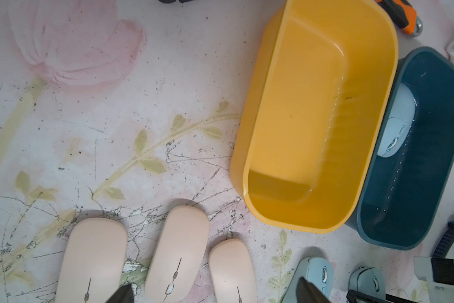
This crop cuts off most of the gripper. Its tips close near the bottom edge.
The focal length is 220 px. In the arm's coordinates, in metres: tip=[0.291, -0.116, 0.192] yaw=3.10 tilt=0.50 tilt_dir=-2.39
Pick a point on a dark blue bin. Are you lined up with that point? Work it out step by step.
Dark blue bin: pixel (393, 216)
Spot straight below the gripper: (162, 199)
Error right in the image ≈ 0.368 m
Error up in the image ≈ -0.056 m
Image right, in the arm's axes = (cos(yaw), sin(yaw)) = (cos(3.10), sin(3.10)) = (-0.999, 0.042)
Image up, in the arm's axes = (-sin(yaw), cos(yaw)) = (-0.042, -0.999)
Move = error right × image right + error up × image up = 0.368 × (-0.999, 0.042) + (-0.056) × (-0.042, -0.999) = (-0.365, 0.071) m
Target = tip + move = (0.291, -0.116) + (-0.365, 0.071) = (-0.074, -0.045) m
Length of the move = √((-0.365)² + 0.071²) = 0.372 m
Lined up (within 0.02 m)? 0.372 ≥ 0.02, so no
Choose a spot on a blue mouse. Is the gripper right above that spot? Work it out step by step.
Blue mouse: pixel (315, 269)
Spot straight below the gripper: (162, 199)
Error right in the image ≈ 0.212 m
Error up in the image ≈ -0.112 m
Image right, in the arm's axes = (cos(yaw), sin(yaw)) = (cos(3.10), sin(3.10)) = (-0.999, 0.042)
Image up, in the arm's axes = (-sin(yaw), cos(yaw)) = (-0.042, -0.999)
Move = error right × image right + error up × image up = 0.212 × (-0.999, 0.042) + (-0.112) × (-0.042, -0.999) = (-0.207, 0.121) m
Target = tip + move = (0.291, -0.116) + (-0.207, 0.121) = (0.084, 0.005) m
Length of the move = √((-0.207)² + 0.121²) = 0.240 m
Lined up (within 0.02 m)? 0.240 ≥ 0.02, so no
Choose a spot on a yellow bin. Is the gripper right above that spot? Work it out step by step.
Yellow bin: pixel (328, 52)
Spot straight below the gripper: (162, 199)
Error right in the image ≈ 0.223 m
Error up in the image ≈ 0.171 m
Image right, in the arm's axes = (cos(yaw), sin(yaw)) = (cos(3.10), sin(3.10)) = (-0.999, 0.042)
Image up, in the arm's axes = (-sin(yaw), cos(yaw)) = (-0.042, -0.999)
Move = error right × image right + error up × image up = 0.223 × (-0.999, 0.042) + 0.171 × (-0.042, -0.999) = (-0.230, -0.161) m
Target = tip + move = (0.291, -0.116) + (-0.230, -0.161) = (0.061, -0.277) m
Length of the move = √((-0.230)² + (-0.161)²) = 0.281 m
Lined up (within 0.02 m)? 0.281 ≥ 0.02, so no
